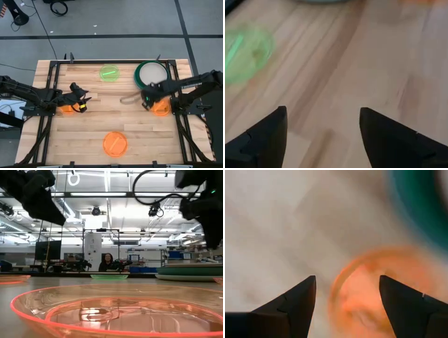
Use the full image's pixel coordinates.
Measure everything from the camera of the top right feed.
How far must the fingertips go to be at the neon-green plate at (229, 53)?
[A] 254.4 cm [B] 125.3 cm [C] 61.7 cm [D] 30.4 cm
[D]
